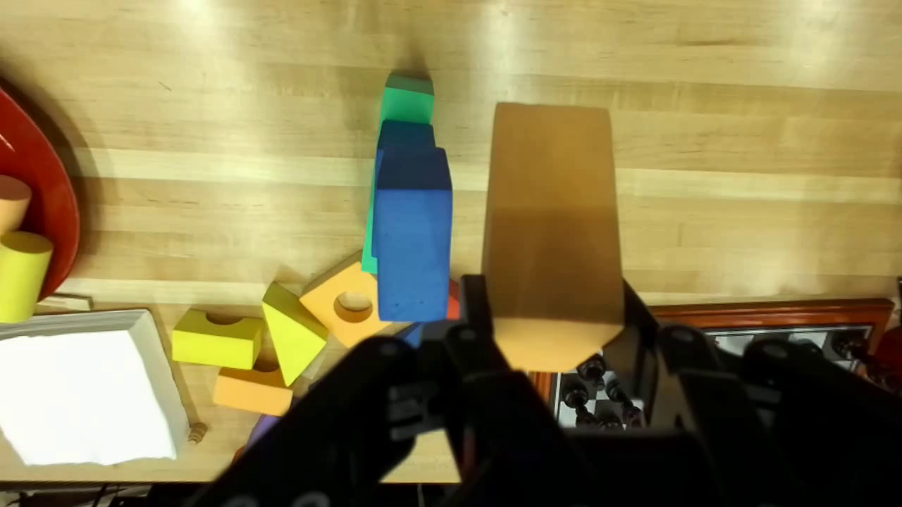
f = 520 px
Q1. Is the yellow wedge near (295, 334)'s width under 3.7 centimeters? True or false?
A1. False.

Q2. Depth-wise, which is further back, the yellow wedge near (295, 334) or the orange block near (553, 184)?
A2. The yellow wedge.

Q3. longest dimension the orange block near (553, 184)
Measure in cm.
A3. 9.0 centimeters.

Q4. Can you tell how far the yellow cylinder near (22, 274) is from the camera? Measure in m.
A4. 0.439 meters.

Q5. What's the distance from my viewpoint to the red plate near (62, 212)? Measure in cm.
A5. 44.9 centimeters.

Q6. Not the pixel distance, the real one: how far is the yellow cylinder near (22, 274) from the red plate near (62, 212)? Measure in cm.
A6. 6.1 centimeters.

